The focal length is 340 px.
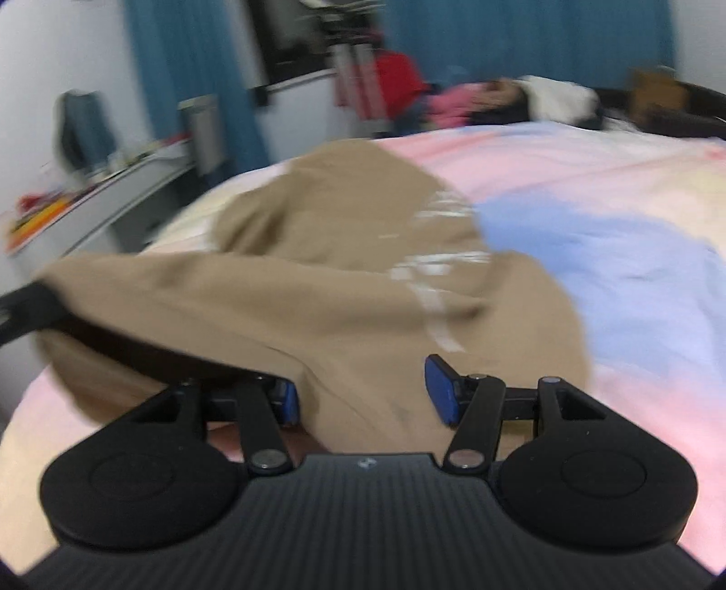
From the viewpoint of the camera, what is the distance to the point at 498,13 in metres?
1.180

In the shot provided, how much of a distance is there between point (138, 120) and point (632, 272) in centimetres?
238.3

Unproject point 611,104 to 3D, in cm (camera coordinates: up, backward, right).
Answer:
(99.9, -129.7, 132.9)

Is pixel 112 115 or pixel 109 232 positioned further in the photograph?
pixel 112 115

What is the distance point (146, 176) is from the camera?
1.284 meters

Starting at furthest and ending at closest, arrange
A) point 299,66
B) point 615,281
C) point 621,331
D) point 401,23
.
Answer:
1. point 299,66
2. point 401,23
3. point 615,281
4. point 621,331

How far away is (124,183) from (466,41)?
1.740 meters

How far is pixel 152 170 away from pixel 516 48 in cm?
191.3

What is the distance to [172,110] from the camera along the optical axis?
1620 millimetres

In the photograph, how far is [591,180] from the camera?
0.395 metres

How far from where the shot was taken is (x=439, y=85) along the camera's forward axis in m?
1.449

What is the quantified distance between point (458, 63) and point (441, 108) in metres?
0.345

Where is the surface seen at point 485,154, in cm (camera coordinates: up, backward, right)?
(21.7, -50.8, 19.1)

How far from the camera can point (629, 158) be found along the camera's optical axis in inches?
17.18

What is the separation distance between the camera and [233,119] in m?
1.635

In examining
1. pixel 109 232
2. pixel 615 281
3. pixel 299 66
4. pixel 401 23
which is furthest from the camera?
pixel 299 66

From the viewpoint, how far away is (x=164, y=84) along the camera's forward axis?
1.517m

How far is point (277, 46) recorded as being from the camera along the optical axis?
5.213 ft

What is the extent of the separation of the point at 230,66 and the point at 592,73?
1987 millimetres

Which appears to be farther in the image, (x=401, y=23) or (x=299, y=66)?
(x=299, y=66)

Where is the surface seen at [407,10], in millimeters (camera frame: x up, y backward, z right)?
(1329, -1220, 183)

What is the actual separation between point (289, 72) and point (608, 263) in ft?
6.567
